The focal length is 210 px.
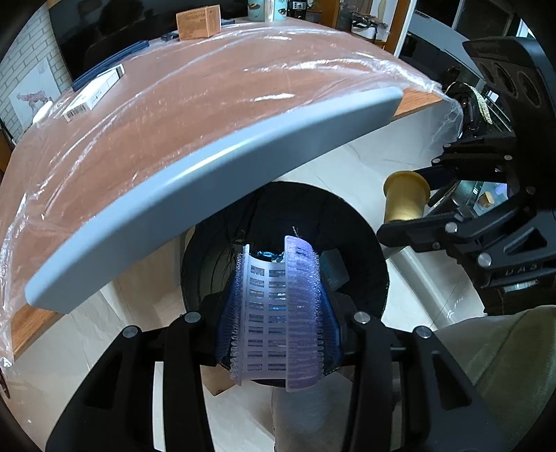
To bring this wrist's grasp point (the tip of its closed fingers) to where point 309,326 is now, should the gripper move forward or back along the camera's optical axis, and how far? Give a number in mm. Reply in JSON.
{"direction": "back", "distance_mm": 50}

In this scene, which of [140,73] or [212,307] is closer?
[212,307]

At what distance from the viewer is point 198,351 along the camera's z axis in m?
0.06

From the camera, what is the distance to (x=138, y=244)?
89 millimetres

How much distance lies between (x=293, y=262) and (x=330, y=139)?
0.267 ft

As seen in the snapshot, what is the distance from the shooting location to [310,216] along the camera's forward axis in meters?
0.30

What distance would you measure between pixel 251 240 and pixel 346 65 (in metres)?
0.28

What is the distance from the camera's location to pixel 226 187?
0.10 metres

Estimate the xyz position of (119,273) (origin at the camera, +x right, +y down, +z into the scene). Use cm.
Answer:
(-8.7, 2.5, 9.3)

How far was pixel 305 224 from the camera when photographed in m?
0.31

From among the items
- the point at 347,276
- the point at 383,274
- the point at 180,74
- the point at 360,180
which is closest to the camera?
the point at 180,74

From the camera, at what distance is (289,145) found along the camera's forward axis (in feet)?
0.35

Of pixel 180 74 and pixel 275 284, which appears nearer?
pixel 275 284

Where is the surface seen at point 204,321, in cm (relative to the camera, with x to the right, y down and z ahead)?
(-2.8, 3.7, 7.5)

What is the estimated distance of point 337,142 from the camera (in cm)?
13.2

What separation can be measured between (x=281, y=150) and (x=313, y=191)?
0.17 m

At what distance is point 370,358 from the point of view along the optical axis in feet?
0.18

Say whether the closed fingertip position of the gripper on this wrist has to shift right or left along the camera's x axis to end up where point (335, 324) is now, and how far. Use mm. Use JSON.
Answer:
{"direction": "right", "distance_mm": 23}

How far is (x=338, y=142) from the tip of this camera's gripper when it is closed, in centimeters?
10.2

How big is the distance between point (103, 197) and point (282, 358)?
13.0cm

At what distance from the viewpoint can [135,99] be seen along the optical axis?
0.14 meters

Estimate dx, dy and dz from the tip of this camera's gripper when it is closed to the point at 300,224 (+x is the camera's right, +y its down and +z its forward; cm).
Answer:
(3.7, -3.9, 18.5)

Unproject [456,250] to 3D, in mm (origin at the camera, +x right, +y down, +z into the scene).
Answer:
(92, 12, 80)

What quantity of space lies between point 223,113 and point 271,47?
158mm

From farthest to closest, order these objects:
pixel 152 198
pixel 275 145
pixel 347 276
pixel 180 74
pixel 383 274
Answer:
pixel 347 276 → pixel 383 274 → pixel 180 74 → pixel 275 145 → pixel 152 198

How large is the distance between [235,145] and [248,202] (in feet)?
0.61
